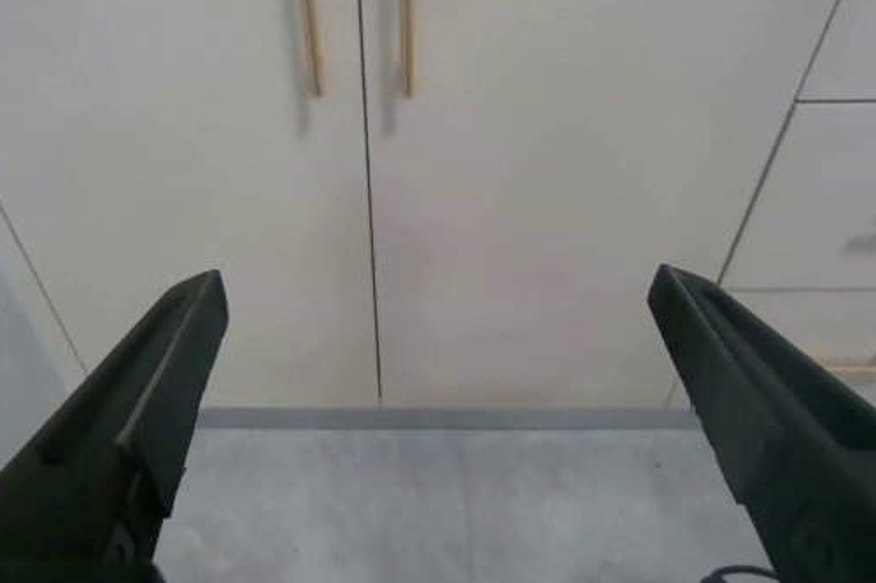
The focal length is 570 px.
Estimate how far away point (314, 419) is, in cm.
90.2
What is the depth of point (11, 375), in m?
0.678
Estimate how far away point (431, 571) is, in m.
0.743
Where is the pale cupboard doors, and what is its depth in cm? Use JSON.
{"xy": [542, 202], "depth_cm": 60.5}
